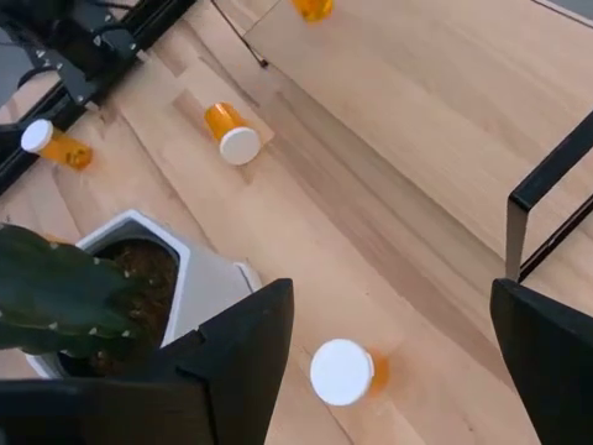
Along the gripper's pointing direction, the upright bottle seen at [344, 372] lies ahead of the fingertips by 13.3 centimeters.
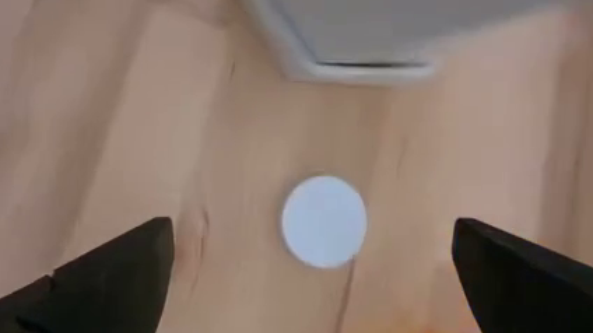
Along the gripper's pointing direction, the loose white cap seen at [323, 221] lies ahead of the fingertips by 10.8 centimeters.
